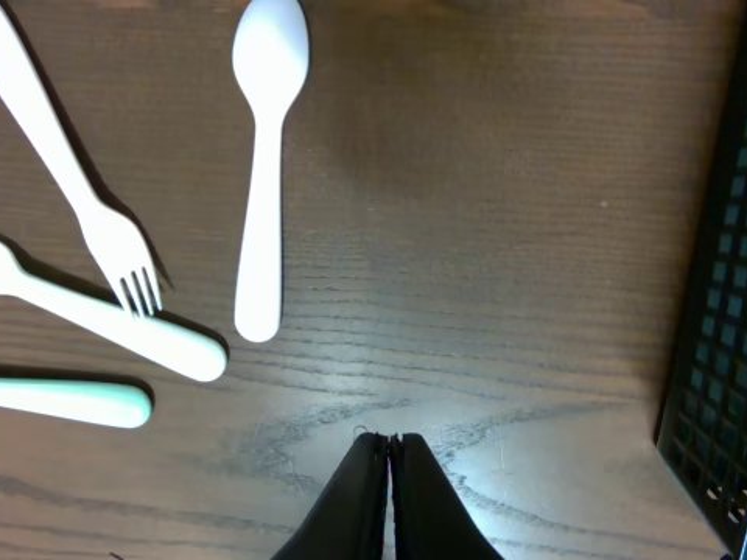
**What's the offset between my fingertips and the white fork at (45, 125), per axis of my own frame?
1. right 6.0 inches, down 1.4 inches, forward 6.5 inches 2. left 6.0 inches, down 1.4 inches, forward 6.5 inches 3. right 6.0 inches, up 1.4 inches, forward 6.5 inches 4. left 6.0 inches, up 1.4 inches, forward 6.5 inches**
4. left 6.0 inches, up 1.4 inches, forward 6.5 inches

**If you want to line up with the pale handle at (24, 399), is it a left or a right move?
1. right 2. left**
2. left

**How far in front of the tool tip does the pale handle at (24, 399) sit along the tool axis, ignoring sideways offset?
1. 22.5 inches 2. 10.6 inches 3. 5.0 inches**
3. 5.0 inches

